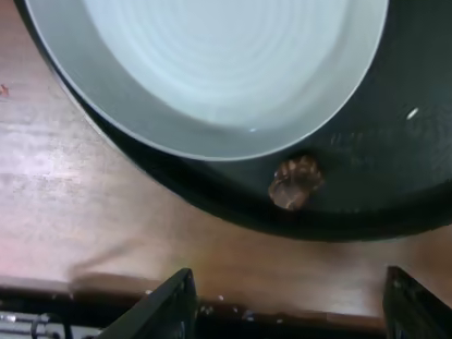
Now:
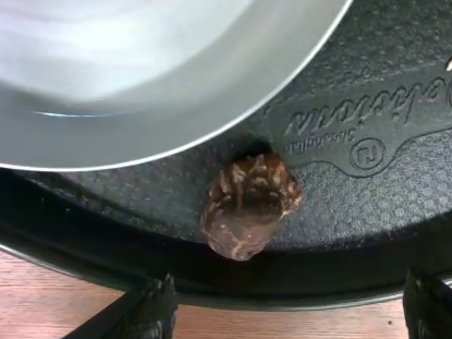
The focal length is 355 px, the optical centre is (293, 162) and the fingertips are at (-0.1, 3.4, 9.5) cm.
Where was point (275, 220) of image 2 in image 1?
[310, 190]
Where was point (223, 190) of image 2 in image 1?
[283, 173]
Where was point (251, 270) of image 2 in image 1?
[295, 218]
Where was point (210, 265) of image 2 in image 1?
[272, 213]
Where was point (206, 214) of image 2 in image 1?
[274, 185]
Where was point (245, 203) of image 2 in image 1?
[295, 180]
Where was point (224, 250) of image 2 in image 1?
[282, 204]
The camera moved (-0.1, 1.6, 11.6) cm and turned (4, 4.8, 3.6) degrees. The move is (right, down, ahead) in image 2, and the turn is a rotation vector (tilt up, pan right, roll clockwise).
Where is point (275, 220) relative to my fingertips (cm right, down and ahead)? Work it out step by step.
In image 1: (310, 190)
Lens distortion: small
Without the rotation = (310, 190) rotated by (-4, -4.8, -3.6) degrees = (283, 215)
Parallax in x = 283 - 275 = 8 px, too small to triangulate
Depth by eye: about 12.6 cm
Right of the camera = (x - centre x) * depth / focal length = (275 - 293) * 12.6 / 355 = -0.6 cm
Down from the camera = (y - centre y) * depth / focal length = (220 - 162) * 12.6 / 355 = 2.1 cm
Offset = (right, down, depth) - fingertips = (-0.6, 2.1, 12.6) - (-0.1, 3.4, 9.5) = (-0.5, -1.3, 3.1) cm
Would closing now pinch that exact spot? no
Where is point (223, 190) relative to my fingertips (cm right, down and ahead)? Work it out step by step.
In image 1: (283, 173)
Lens distortion: small
Without the rotation = (283, 173) rotated by (-4, -4.8, -3.6) degrees = (254, 200)
Parallax in x = 254 - 223 = 31 px
Pixels from centre = 254 - 293 = -39 px
Depth = (focal length * move right - pixels from centre * move ahead) / parallax = (355 * (-0.1) - (-39) * 11.6) / 31 = (-35.5 - (-452.4)) / 31 = 416.9 / 31 = 13.4 cm
Right of the camera = (x - centre x) * depth / focal length = (223 - 293) * 13.4 / 355 = -2.6 cm
Down from the camera = (y - centre y) * depth / focal length = (190 - 162) * 13.4 / 355 = 1.1 cm
Offset = (right, down, depth) - fingertips = (-2.6, 1.1, 13.4) - (-0.1, 3.4, 9.5) = (-2.5, -2.3, 3.9) cm
Would closing now pinch that exact spot? no
